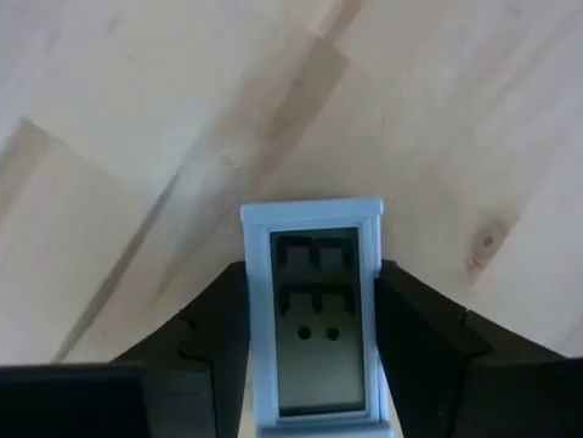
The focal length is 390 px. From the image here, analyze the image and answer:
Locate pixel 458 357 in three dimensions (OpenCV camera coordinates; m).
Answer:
(0.026, 0.021, 0.062)

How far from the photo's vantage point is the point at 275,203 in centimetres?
9.2

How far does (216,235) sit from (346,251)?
34 millimetres

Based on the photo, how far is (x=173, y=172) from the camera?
0.10 meters

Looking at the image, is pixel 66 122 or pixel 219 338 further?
pixel 66 122

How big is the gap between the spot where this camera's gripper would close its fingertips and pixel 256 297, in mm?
23

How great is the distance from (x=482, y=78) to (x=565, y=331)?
2.76 inches

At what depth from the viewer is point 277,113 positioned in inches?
3.98

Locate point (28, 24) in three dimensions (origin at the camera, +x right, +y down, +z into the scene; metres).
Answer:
(-0.067, -0.050, 0.098)

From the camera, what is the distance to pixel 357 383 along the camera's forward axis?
0.307 feet

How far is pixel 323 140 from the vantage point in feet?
0.33

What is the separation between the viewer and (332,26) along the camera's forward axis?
3.95 inches

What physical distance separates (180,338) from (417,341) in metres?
0.04

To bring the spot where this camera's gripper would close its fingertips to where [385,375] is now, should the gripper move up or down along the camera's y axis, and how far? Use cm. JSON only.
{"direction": "down", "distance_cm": 1.9}

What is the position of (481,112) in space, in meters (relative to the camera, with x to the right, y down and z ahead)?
(0.049, -0.027, 0.103)

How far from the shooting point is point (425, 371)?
0.239ft

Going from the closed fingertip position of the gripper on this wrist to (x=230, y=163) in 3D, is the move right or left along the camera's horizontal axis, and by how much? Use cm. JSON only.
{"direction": "left", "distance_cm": 2.3}

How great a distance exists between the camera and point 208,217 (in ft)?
0.34

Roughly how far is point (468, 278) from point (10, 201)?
121 millimetres

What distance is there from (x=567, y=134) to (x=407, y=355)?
0.07m

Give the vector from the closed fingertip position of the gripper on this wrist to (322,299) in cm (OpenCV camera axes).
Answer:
(0.0, 0.1, -1.6)

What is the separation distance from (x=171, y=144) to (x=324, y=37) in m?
0.05

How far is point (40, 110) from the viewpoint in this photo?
99 millimetres

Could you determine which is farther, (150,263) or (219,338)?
(150,263)
